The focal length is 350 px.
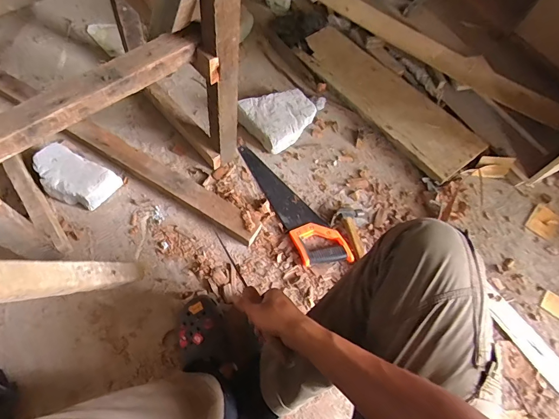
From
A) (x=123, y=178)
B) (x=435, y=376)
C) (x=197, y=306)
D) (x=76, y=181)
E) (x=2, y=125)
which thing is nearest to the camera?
(x=435, y=376)

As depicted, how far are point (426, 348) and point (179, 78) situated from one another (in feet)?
3.42

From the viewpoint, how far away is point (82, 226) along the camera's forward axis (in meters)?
0.86

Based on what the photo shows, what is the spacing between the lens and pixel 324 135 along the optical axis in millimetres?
1085

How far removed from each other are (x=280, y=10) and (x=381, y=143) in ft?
2.10

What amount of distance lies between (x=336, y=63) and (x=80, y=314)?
1.02 meters

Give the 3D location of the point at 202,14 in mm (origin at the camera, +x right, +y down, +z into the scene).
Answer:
(-138, -348, 621)

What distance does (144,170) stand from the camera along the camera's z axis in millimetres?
900

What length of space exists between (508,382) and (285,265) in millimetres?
537

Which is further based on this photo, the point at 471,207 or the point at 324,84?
the point at 324,84

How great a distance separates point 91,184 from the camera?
84.7cm

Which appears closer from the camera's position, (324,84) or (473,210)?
(473,210)

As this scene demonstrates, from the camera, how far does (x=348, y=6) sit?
1.23 m

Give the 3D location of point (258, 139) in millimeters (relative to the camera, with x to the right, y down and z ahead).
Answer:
(-65, -202, 1026)

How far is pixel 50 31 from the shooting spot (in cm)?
116.8

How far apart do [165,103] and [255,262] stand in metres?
0.53

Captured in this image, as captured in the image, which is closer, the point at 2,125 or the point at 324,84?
the point at 2,125

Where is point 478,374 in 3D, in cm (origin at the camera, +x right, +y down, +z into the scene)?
(23.1, 19.4, 44.1)

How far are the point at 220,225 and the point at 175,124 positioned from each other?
344 millimetres

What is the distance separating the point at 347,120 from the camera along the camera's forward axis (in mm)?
1099

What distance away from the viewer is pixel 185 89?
3.650 feet

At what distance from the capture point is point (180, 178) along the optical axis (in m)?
0.91

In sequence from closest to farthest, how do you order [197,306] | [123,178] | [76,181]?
[197,306] → [76,181] → [123,178]
